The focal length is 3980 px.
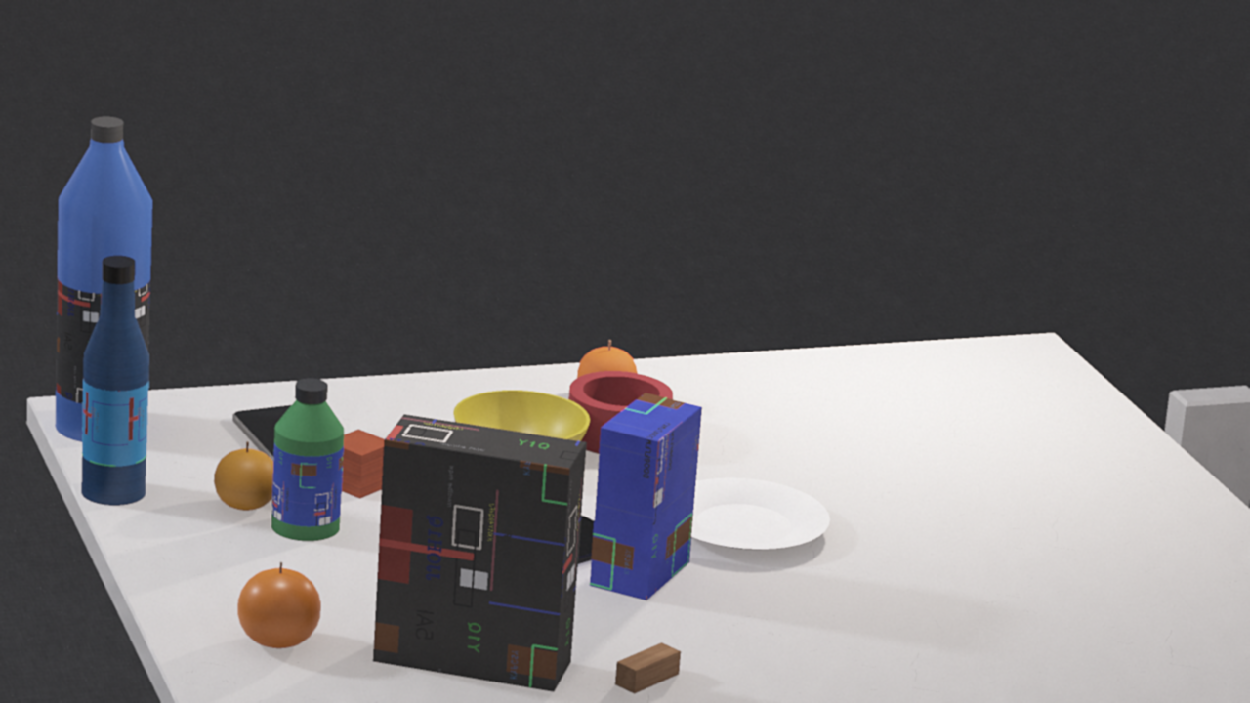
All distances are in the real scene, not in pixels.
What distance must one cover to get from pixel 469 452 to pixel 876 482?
644mm

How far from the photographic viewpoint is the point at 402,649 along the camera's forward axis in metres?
3.409

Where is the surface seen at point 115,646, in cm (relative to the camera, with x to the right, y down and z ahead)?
(-68.0, 39.4, 531.0)

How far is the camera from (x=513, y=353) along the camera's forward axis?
20.896 ft

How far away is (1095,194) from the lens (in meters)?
7.281

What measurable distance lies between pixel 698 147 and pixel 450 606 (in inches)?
159.13

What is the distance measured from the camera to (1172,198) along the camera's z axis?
7291mm

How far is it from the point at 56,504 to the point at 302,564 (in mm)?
2190

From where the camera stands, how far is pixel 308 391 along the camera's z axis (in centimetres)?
360.0

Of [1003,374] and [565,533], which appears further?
[1003,374]

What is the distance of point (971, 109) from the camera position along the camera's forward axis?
302.89 inches

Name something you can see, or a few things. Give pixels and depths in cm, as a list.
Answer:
- bottle (308, 467): 361.0 cm
- plate (755, 514): 375.4 cm

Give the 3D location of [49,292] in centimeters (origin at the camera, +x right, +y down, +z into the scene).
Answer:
(-93.8, -9.6, 647.7)

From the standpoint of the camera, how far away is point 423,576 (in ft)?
11.088

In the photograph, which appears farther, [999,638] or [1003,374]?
[1003,374]

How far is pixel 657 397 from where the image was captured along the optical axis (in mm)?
3603

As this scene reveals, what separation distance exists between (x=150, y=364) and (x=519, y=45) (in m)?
1.844

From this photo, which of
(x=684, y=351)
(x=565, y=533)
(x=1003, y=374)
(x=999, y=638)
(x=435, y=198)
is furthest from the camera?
(x=435, y=198)
